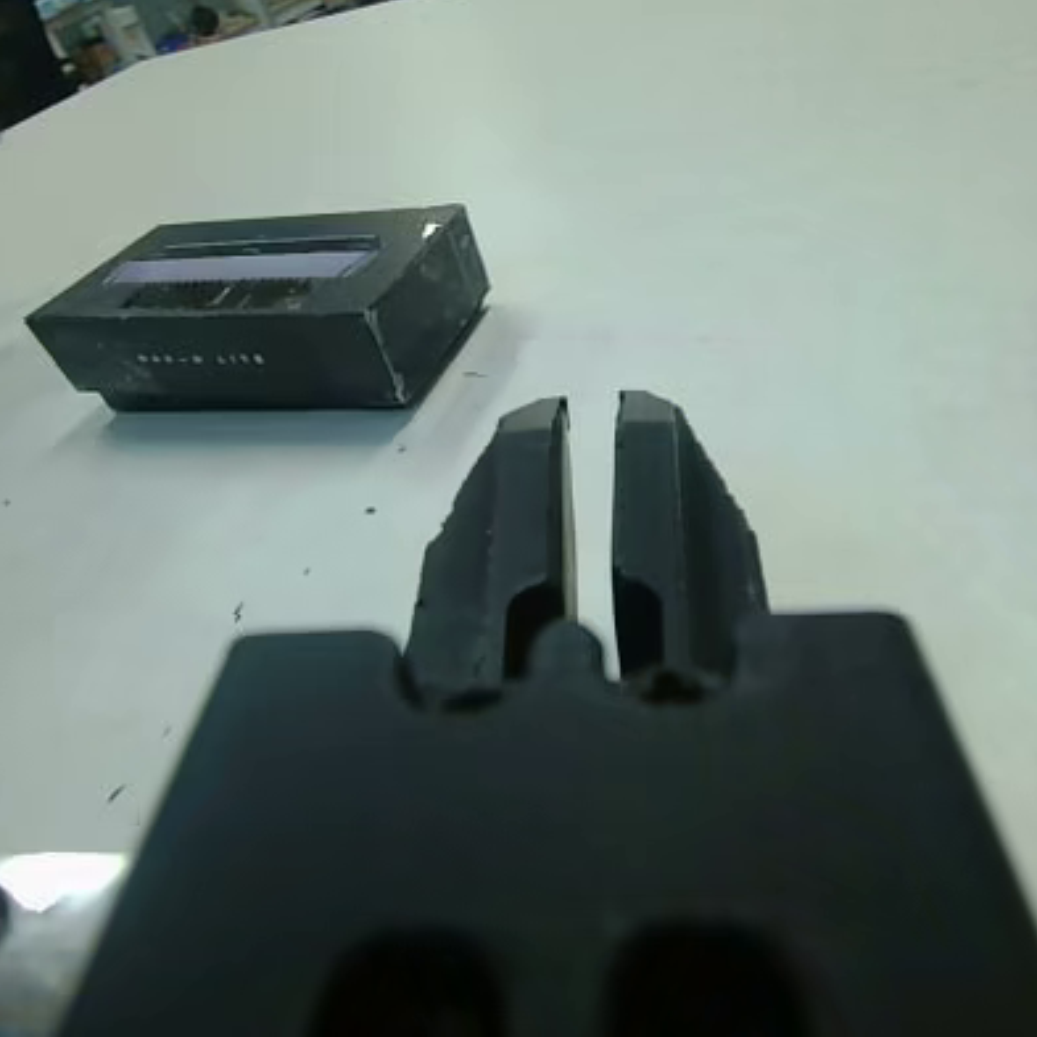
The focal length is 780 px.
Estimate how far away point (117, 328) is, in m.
0.21
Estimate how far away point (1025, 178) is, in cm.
19.9
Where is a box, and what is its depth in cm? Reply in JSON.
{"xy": [317, 310], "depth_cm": 18.1}
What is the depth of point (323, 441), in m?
0.19
